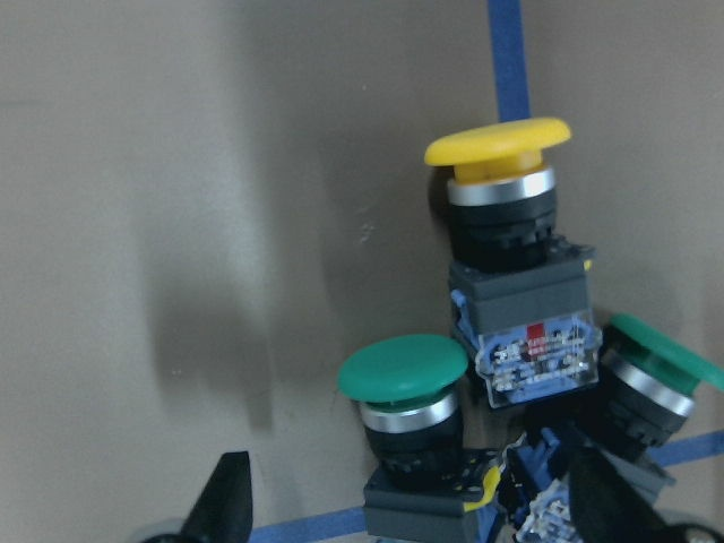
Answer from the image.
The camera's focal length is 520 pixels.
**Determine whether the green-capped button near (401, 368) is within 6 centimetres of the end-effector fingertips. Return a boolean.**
true

